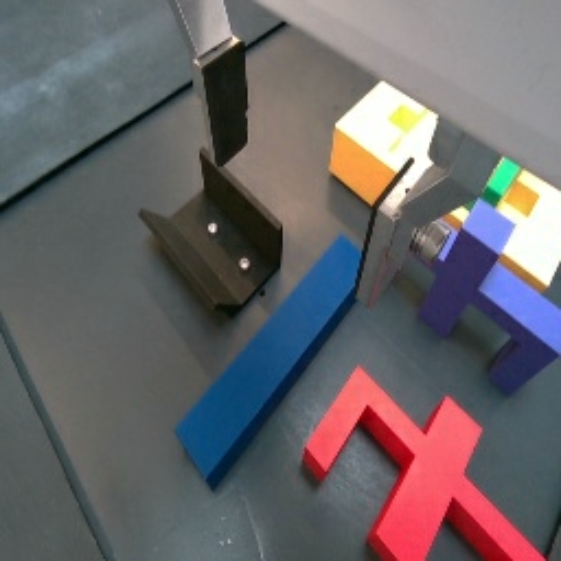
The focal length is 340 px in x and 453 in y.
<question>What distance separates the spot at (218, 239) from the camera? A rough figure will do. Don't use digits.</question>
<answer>Three hundred sixty-five millimetres.</answer>
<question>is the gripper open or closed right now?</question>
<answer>it's open, with a wide gap between the two fingers.</answer>
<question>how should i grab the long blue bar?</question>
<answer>grip it across its narrow width, near the middle</answer>
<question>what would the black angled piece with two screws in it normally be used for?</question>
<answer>it looks like a bracket or cradle for holding something in place.</answer>
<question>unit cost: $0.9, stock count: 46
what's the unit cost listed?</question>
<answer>the unit cost is $0.9.</answer>
